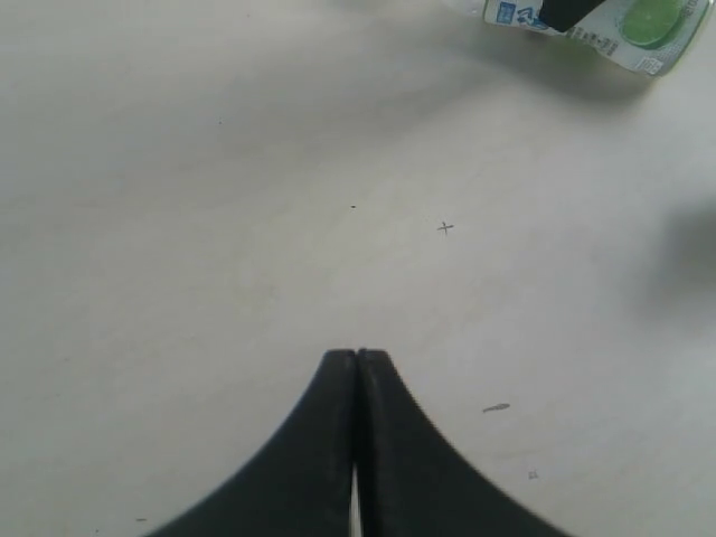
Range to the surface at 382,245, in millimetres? Its depth is about 317 millimetres.
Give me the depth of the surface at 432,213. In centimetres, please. 33.1 centimetres, roughly.
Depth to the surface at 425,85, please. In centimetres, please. That's 39.4 centimetres.
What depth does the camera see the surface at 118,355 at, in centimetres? Roughly 27.3 centimetres.
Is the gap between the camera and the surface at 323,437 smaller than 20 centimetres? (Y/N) Y
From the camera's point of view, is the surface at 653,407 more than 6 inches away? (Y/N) Y
